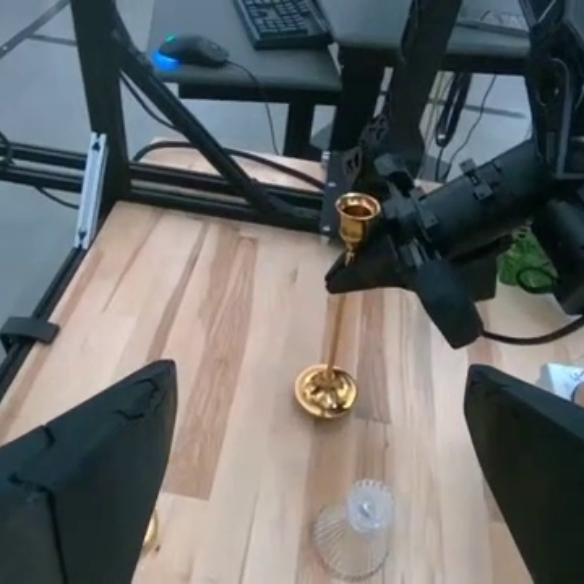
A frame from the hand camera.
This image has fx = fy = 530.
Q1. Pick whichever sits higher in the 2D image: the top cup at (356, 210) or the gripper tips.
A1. the top cup at (356, 210)

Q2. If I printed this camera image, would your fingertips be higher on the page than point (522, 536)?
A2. yes

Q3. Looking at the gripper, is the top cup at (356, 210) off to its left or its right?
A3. right

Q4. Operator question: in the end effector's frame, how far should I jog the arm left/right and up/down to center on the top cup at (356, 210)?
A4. right: 5.5 centimeters, down: 3.0 centimeters

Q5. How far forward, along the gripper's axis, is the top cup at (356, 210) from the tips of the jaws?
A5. around 32.0 centimeters

